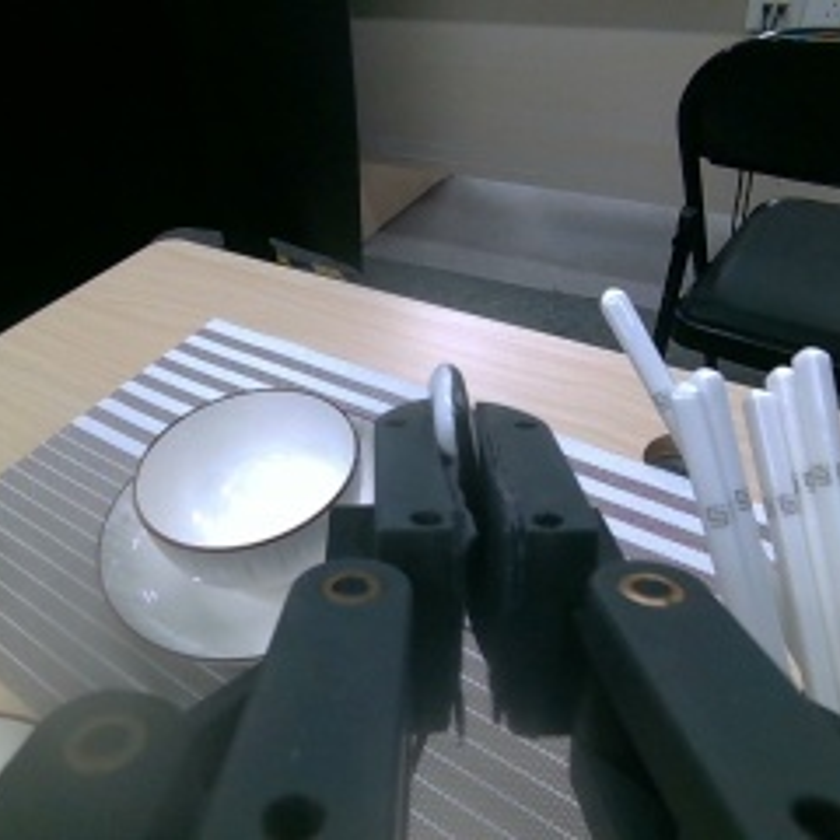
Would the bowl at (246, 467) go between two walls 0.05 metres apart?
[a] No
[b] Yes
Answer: a
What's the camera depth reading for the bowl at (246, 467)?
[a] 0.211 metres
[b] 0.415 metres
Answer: b
